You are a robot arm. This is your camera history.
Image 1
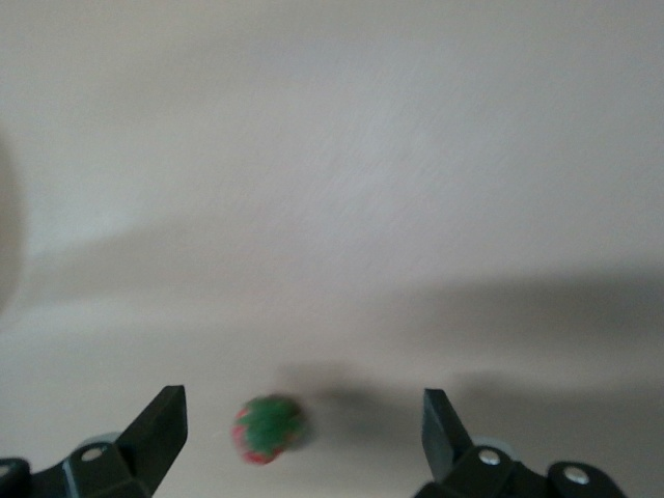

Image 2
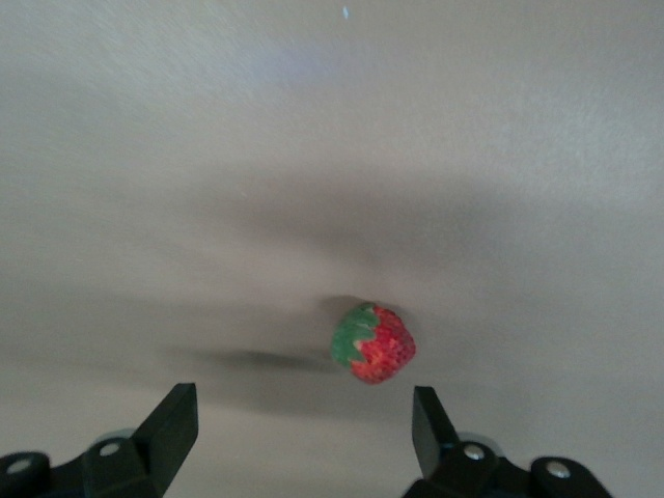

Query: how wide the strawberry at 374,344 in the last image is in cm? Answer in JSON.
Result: {"value_cm": 3.2}
